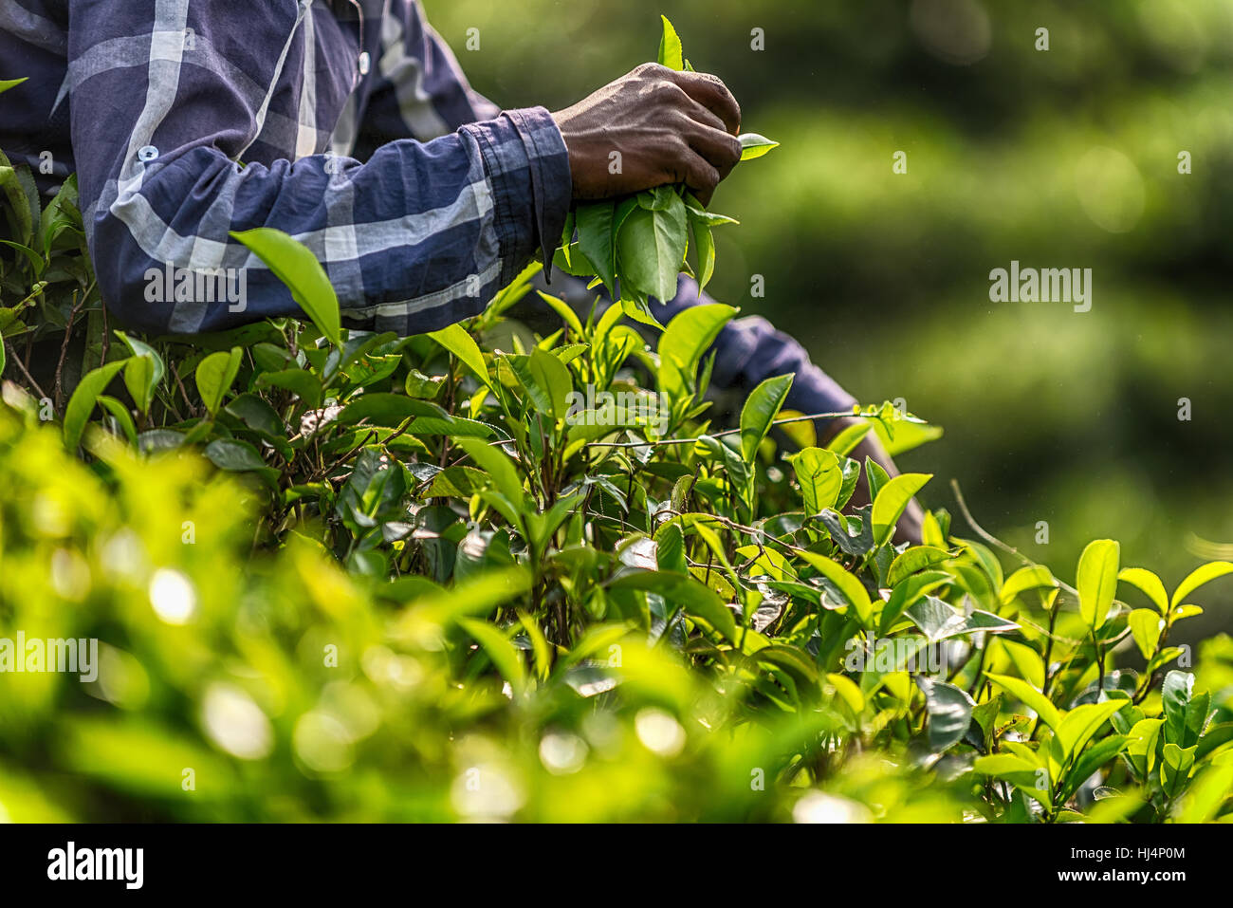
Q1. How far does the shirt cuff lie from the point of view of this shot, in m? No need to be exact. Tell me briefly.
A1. 0.98 m, roughly.

